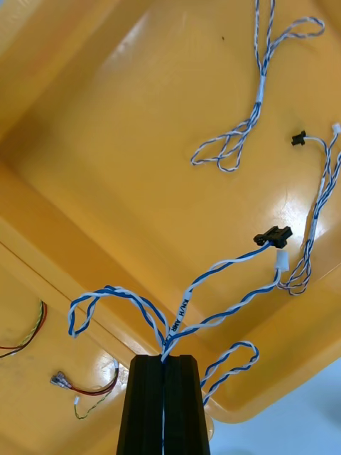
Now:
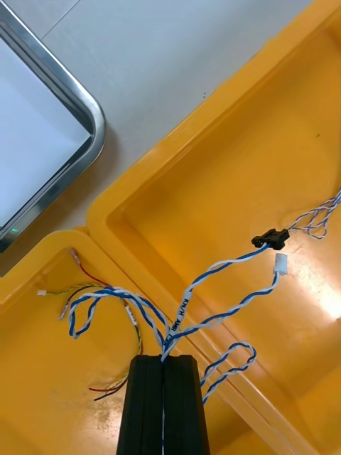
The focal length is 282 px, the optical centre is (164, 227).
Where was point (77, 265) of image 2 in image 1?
out of view
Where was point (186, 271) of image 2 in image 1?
[81, 215]
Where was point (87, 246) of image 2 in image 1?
out of view
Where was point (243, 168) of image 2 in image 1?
[133, 88]
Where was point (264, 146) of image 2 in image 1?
[156, 57]
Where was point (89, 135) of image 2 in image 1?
out of view
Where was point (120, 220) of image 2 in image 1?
out of view
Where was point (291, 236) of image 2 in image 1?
[199, 169]
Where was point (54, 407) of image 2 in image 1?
out of view
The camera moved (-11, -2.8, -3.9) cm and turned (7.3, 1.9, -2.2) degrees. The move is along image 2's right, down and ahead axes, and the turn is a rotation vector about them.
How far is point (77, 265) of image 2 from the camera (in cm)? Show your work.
In image 1: out of view, so can't triangulate
Depth by eye ≈ 29.6 cm
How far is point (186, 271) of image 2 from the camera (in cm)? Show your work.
In image 1: (81, 215)
Lens distortion: small
Corrected for the turn = (81, 215) rotated by (-7.3, -1.9, 2.2) degrees = (70, 248)
Parallax in x = 70 − 186 = -116 px
Pixels from centre = 70 − 164 = -94 px
Depth = (focal length × move right − pixels from centre × move ahead) / parallax = (282 × (-11) − (-94) × (-3.9)) / (-116) = (-3102 − 366.6) / (-116) = -3468.6 / (-116) = 29.9 cm
